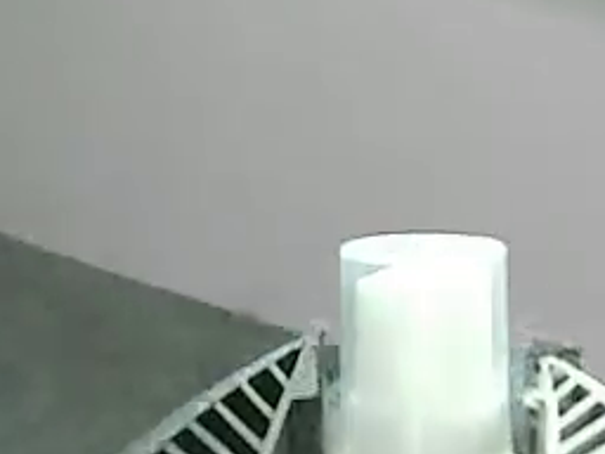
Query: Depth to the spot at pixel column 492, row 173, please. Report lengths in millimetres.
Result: 494 millimetres
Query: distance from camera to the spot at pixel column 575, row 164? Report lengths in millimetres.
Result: 486 millimetres
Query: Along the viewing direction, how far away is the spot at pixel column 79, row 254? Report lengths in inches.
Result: 21.3 inches
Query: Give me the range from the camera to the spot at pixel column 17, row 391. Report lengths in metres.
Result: 0.457 metres
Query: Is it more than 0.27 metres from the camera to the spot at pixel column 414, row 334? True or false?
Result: False
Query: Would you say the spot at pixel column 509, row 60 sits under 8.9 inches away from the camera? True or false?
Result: False
